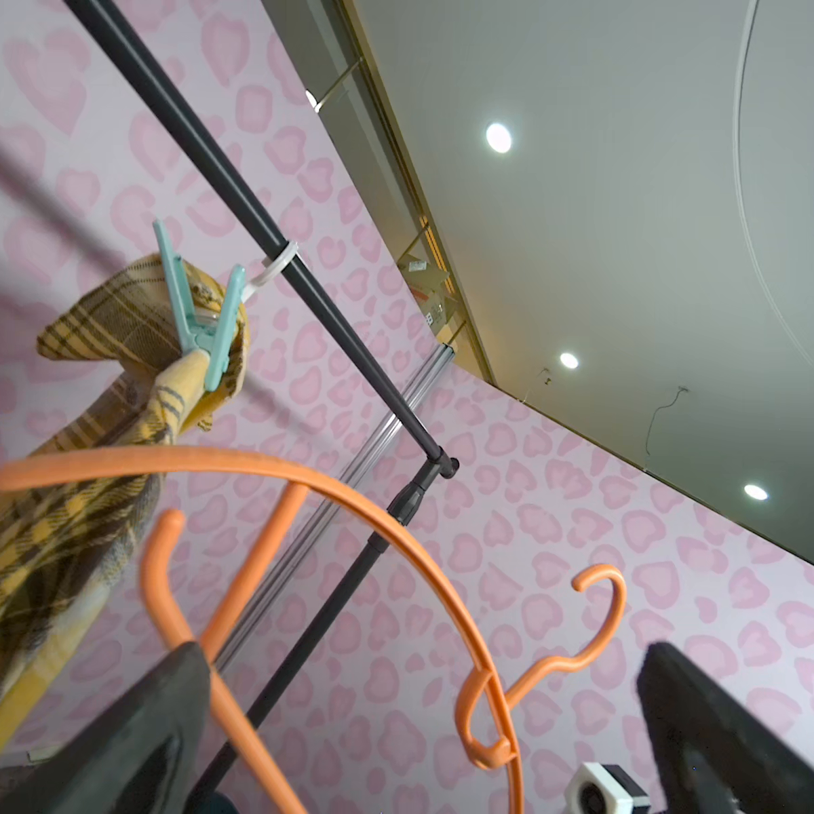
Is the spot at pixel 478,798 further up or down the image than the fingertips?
Down
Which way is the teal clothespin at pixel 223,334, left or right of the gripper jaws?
Left
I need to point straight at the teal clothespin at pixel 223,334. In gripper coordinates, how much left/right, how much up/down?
92 mm to the left, 21 mm up
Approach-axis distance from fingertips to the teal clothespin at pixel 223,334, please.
138 mm
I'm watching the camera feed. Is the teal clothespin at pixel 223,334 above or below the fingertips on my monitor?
Above
